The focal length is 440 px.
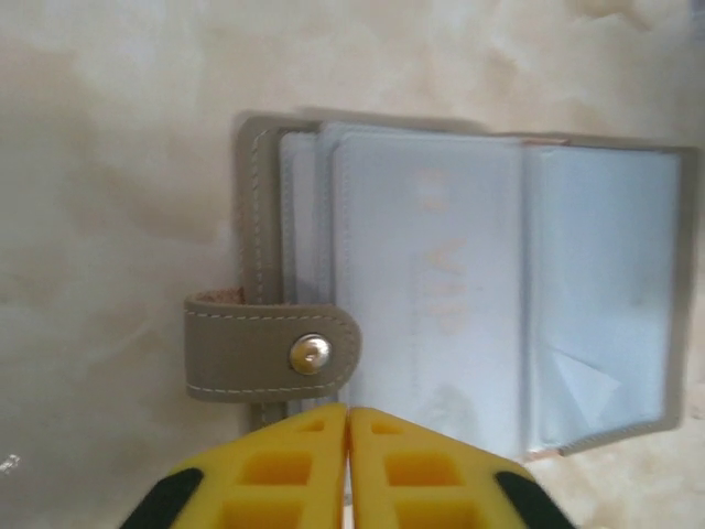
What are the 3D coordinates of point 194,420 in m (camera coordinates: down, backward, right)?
(0.038, -0.107, -0.037)

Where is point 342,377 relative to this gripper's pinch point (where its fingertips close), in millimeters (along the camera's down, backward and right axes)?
(-10, -4, -1)

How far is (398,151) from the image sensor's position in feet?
0.372

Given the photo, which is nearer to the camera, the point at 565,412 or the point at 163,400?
the point at 163,400

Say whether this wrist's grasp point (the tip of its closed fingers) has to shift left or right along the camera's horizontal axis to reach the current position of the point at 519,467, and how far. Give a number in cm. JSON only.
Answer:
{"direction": "right", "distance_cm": 2.6}

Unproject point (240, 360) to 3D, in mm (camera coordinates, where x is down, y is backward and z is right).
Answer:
(20, -94, -23)

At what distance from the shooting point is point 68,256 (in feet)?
0.317

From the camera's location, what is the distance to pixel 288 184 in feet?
0.352

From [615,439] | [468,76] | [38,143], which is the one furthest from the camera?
[615,439]

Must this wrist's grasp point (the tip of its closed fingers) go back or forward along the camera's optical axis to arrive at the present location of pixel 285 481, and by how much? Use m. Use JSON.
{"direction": "back", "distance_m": 0.021}

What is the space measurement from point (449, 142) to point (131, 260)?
0.286 ft

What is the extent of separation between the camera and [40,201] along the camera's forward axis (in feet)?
0.309

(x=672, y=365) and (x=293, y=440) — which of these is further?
(x=672, y=365)

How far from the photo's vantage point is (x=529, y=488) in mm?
60

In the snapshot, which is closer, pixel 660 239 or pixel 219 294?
pixel 219 294

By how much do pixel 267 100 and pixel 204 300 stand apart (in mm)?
53

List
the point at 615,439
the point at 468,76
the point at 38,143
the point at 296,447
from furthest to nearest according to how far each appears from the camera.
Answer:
the point at 615,439, the point at 468,76, the point at 38,143, the point at 296,447

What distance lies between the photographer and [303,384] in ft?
0.317

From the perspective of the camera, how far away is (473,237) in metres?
0.121

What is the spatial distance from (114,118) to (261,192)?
3.7 cm

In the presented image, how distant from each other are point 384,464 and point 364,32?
108mm

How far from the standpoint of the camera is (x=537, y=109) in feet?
0.459

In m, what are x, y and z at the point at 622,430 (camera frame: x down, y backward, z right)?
(0.058, -0.154, 0.100)

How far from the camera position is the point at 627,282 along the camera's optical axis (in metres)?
0.143

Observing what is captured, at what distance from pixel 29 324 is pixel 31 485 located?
0.036m

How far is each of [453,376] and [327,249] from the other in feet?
0.165

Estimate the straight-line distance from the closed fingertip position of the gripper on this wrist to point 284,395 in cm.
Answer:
1.6
